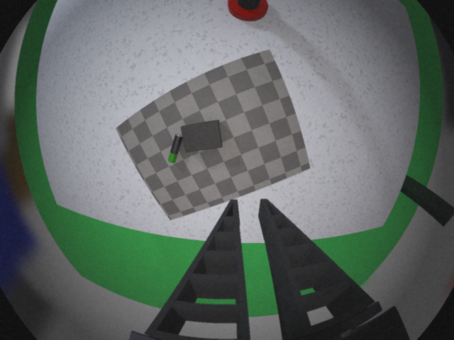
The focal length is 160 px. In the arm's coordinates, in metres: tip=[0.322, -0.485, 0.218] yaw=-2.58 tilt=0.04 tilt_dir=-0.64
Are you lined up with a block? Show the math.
Block: pixel (201, 136)
Spot straight below the gripper: (235, 140)
Offset right in the picture: about -0.069 m
Offset up in the picture: about 0.015 m
Picture right, in the arm's axes = (cos(yaw), sin(yaw)) = (cos(-2.58), sin(-2.58)) = (-0.846, -0.533)
Picture up, in the arm's axes = (-sin(yaw), cos(yaw)) = (0.533, -0.846)
Move = offset right * picture right + offset up * picture up = -0.069 * (-0.846, -0.533) + 0.015 * (0.533, -0.846) = (0.066, 0.024) m
New position = tip + move = (0.322, -0.485) + (0.066, 0.024) = (0.388, -0.461) m
Length of the move = sqrt(0.066^2 + 0.024^2) = 0.070 m
Lined up (within 0.02 m)? 0.070 >= 0.02, so no
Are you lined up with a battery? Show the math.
Battery: pixel (175, 148)
Spot straight below the gripper: (235, 140)
Offset right in the picture: about -0.131 m
Offset up in the picture: about -0.012 m
Picture right, in the arm's axes = (cos(yaw), sin(yaw)) = (cos(-2.58), sin(-2.58)) = (-0.846, -0.533)
Picture up, in the arm's axes = (-sin(yaw), cos(yaw)) = (0.533, -0.846)
Move = offset right * picture right + offset up * picture up = -0.131 * (-0.846, -0.533) + (-0.012) * (0.533, -0.846) = (0.104, 0.080) m
New position = tip + move = (0.322, -0.485) + (0.104, 0.080) = (0.426, -0.405) m
Length of the move = sqrt(0.104^2 + 0.080^2) = 0.131 m
Lined up (within 0.02 m)? 0.131 >= 0.02, so no
